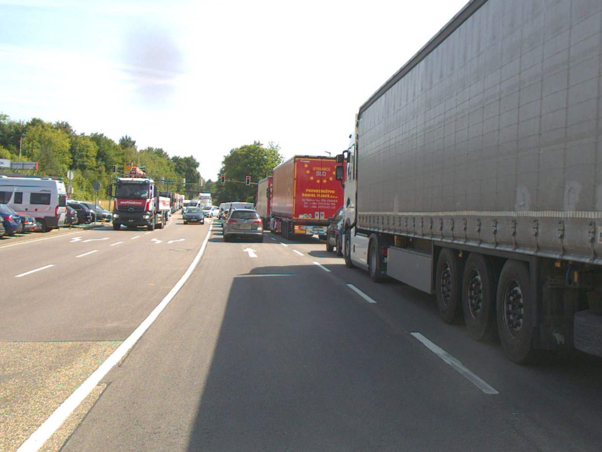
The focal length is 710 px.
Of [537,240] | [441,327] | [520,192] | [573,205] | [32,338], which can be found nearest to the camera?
[573,205]

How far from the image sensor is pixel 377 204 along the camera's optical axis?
49.9 ft

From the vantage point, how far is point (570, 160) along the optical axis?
239 inches

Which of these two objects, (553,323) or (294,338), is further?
(294,338)

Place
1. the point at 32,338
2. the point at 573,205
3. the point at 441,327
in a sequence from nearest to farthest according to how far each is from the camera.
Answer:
the point at 573,205 < the point at 32,338 < the point at 441,327

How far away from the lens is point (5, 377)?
6.44m

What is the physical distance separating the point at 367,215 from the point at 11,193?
26.6m

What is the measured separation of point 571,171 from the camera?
601 centimetres

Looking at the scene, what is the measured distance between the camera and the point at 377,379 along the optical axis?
6.49m

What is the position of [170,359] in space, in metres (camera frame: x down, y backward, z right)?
(1.31, -7.32, -1.35)

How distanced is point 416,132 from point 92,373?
711 cm

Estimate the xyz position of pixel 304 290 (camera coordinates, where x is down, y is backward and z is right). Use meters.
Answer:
(1.18, -13.71, 0.06)

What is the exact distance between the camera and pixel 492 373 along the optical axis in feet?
22.1

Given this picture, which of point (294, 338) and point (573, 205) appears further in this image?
point (294, 338)

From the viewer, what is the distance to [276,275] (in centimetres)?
1675

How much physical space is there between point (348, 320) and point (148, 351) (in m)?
3.28

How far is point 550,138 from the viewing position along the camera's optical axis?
642 cm

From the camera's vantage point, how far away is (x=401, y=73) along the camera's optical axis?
12.7m

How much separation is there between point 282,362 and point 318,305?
14.4 ft

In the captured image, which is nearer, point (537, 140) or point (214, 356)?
point (537, 140)

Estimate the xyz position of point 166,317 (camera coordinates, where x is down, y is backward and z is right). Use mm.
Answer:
(1233, -10084, -1917)

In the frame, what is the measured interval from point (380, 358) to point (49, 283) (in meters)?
9.21

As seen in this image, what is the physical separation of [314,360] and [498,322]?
2.32 meters
